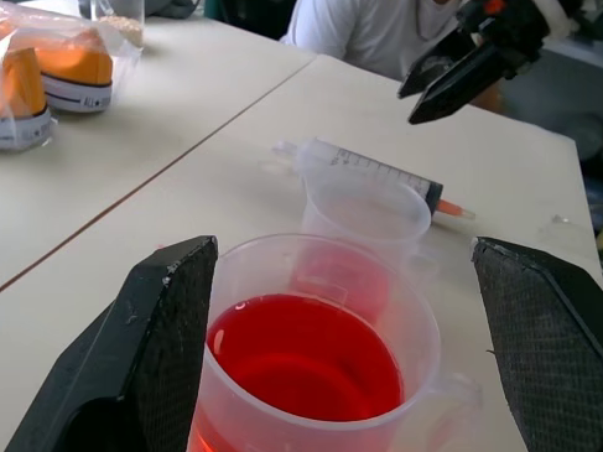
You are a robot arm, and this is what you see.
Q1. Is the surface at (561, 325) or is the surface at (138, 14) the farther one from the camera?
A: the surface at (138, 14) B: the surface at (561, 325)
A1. A

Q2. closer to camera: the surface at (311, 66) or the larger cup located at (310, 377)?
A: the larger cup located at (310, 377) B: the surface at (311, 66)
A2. A

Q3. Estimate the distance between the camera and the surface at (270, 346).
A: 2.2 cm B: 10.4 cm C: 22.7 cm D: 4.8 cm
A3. C

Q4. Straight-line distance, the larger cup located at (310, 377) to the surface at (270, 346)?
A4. 2.4 cm

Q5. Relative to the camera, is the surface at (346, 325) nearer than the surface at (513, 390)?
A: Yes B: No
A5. B

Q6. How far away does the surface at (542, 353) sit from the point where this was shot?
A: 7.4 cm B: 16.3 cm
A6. A

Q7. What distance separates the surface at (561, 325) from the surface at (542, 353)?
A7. 0.7 cm

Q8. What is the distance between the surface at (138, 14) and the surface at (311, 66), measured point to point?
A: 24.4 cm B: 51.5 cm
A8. A

